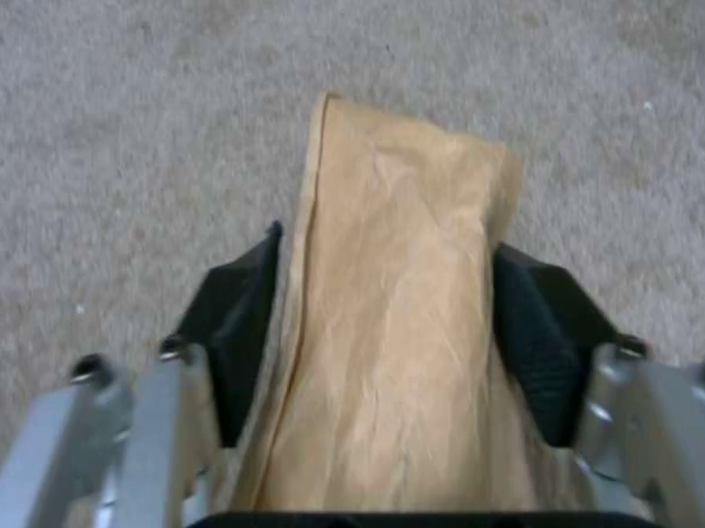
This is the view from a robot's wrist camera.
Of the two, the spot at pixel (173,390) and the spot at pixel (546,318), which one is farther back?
the spot at pixel (546,318)

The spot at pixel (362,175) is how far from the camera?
129 mm

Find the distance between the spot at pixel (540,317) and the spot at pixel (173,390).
84 mm

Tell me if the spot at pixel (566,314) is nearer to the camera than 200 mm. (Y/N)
Y

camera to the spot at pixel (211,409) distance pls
84 mm

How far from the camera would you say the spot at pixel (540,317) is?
95 mm

